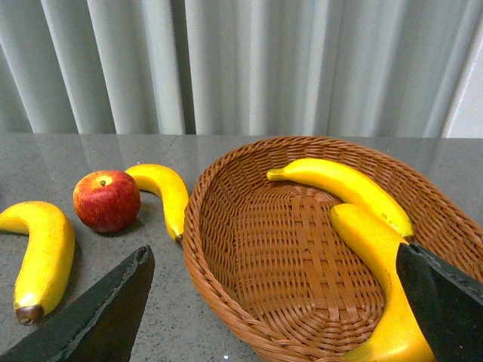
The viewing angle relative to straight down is 61 degrees.
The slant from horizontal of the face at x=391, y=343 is 24 degrees.
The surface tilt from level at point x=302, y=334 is 1 degree.
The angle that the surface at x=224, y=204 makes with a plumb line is 33 degrees.
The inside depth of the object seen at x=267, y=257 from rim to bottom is 6 centimeters.
